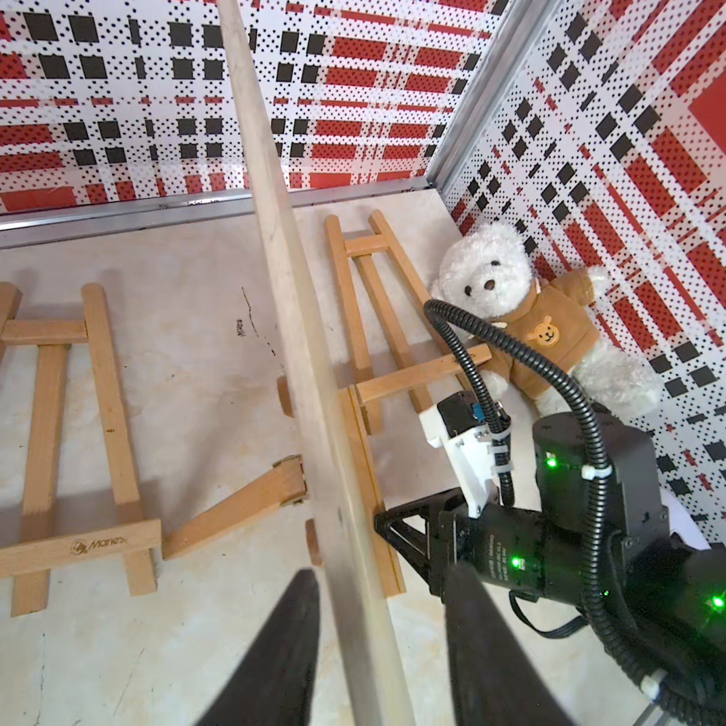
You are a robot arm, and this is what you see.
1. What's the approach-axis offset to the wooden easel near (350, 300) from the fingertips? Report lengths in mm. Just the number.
420
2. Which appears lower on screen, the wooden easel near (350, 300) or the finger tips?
the finger tips
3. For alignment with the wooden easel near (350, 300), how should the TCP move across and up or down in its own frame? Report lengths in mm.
left by 37 and down by 80
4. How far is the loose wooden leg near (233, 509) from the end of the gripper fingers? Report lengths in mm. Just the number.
280
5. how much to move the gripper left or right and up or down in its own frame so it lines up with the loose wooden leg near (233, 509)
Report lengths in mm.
left by 122 and down by 169
